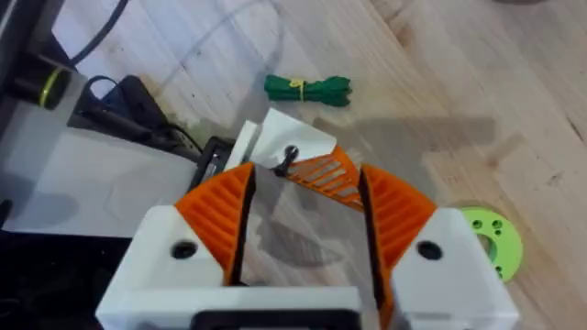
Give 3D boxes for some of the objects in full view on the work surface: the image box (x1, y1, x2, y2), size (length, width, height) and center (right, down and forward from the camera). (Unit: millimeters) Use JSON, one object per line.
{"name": "green tied bundle", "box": [264, 74, 351, 107], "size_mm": [97, 33, 21], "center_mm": [17, -88, 390]}

